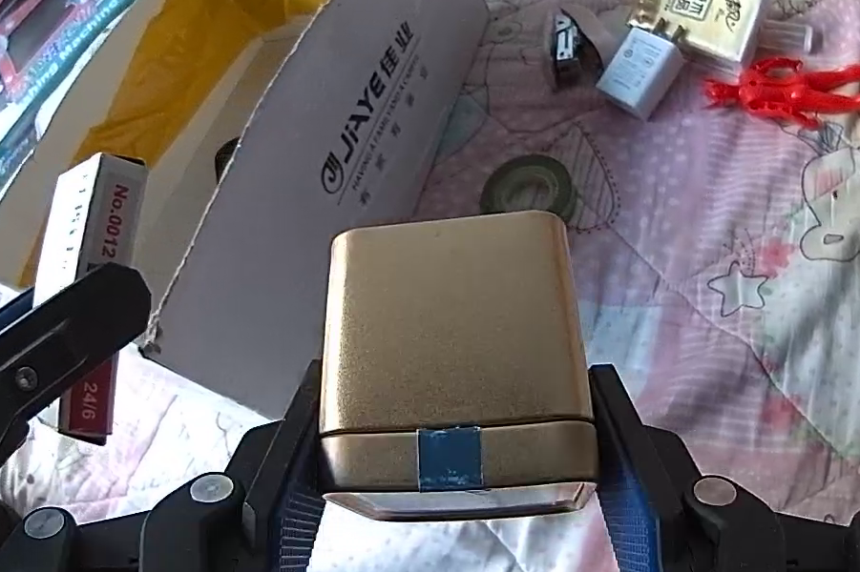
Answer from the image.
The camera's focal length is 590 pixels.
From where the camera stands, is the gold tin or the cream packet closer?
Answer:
gold tin
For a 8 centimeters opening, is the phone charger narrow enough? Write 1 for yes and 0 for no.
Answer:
1
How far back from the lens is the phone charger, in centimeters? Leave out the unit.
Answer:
29.5
